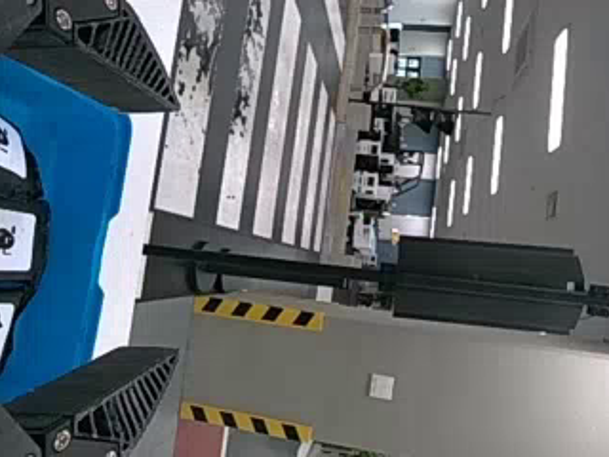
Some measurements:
which farther the point at [512, 347] vs the point at [505, 322]:
The point at [512, 347].
spatial distance the point at [362, 387] to the point at [88, 330]:
2.10 m.
the point at [362, 387] z distance from camera:
2.32 m.
camera range to the point at [368, 63]:
7.48 m.
which farther the point at [88, 330] vs the point at [324, 103]:
The point at [324, 103].
camera-to-point at [547, 358] distance:
2.17 m.
